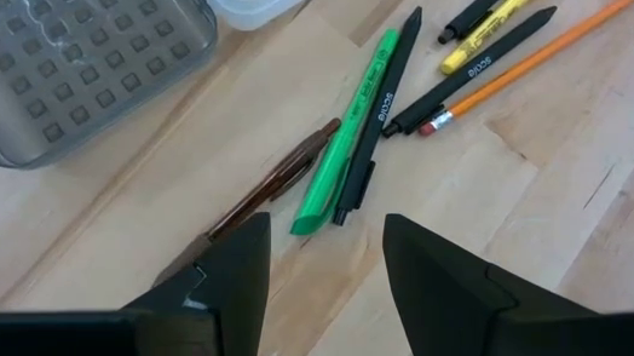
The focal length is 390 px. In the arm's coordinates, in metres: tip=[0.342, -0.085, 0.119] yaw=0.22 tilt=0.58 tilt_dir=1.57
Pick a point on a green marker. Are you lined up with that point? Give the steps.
Green marker: at (317, 207)
Going straight down, the gripper lands at: (282, 238)
Error right in the image ≈ 0.019 m
Error up in the image ≈ 0.016 m
Image right, in the arm's axes = (cos(yaw), sin(yaw)) = (cos(0.22), sin(0.22)) = (0.976, 0.218)
Image up, in the arm's axes = (-sin(yaw), cos(yaw)) = (-0.218, 0.976)
Move = error right × image right + error up × image up = 0.019 × (0.976, 0.218) + 0.016 × (-0.218, 0.976) = (0.015, 0.020) m
Goal = tip + move = (0.342, -0.085) + (0.015, 0.020) = (0.357, -0.065) m
Length of the move = √(0.015² + 0.020²) = 0.025 m
Lined up (within 0.02 m)? 0.025 ≥ 0.02, so no
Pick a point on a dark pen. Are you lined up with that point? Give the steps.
Dark pen: at (363, 165)
Going straight down, the gripper lands at: (282, 238)
Error right in the image ≈ 0.046 m
Error up in the image ≈ 0.041 m
Image right, in the arm's axes = (cos(yaw), sin(yaw)) = (cos(0.22), sin(0.22)) = (0.976, 0.218)
Image up, in the arm's axes = (-sin(yaw), cos(yaw)) = (-0.218, 0.976)
Move = error right × image right + error up × image up = 0.046 × (0.976, 0.218) + 0.041 × (-0.218, 0.976) = (0.036, 0.050) m
Goal = tip + move = (0.342, -0.085) + (0.036, 0.050) = (0.378, -0.035) m
Length of the move = √(0.036² + 0.050²) = 0.062 m
Lined up (within 0.02 m)? 0.062 ≥ 0.02, so no
